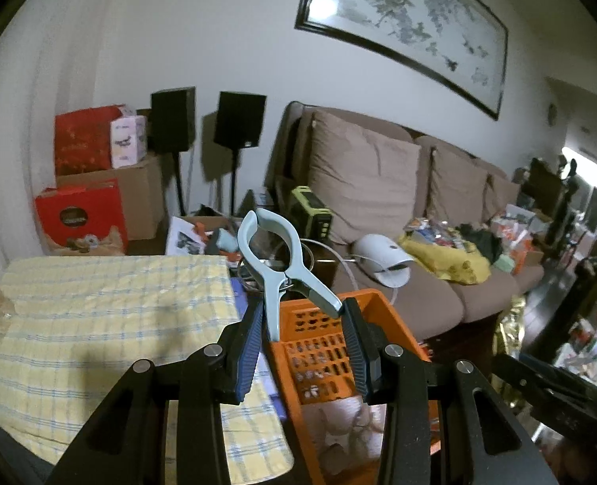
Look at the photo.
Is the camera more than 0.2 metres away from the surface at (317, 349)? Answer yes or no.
Yes.
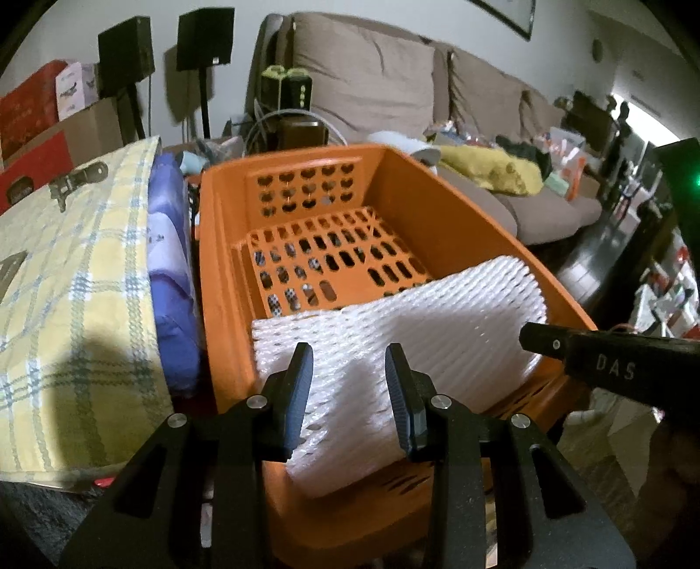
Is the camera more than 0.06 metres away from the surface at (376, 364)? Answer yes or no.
Yes.
